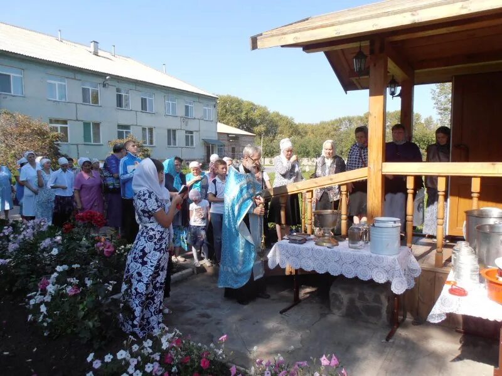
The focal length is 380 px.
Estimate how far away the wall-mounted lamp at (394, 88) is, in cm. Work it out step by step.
Opposite edges: (392, 75), (396, 97)
Physical size ~ 37.2 cm
Apparent size = sqrt((396 - 392)**2 + (97 - 75)**2) = 22 px
Depth = focal length * physical size / apparent size = 380 * 37.2 / 22 = 642.5 cm
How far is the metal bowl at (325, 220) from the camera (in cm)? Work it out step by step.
Opposite edges: (314, 218), (340, 218)
Physical size ~ 28.2 cm
Apparent size = 340 - 314 = 26 px
Depth = focal length * physical size / apparent size = 380 * 28.2 / 26 = 412.2 cm
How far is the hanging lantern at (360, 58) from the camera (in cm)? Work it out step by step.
Opposite edges: (360, 44), (357, 75)
Physical size ~ 38.2 cm
Apparent size = sqrt((360 - 357)**2 + (75 - 44)**2) = 31 px
Depth = focal length * physical size / apparent size = 380 * 38.2 / 31 = 468.3 cm
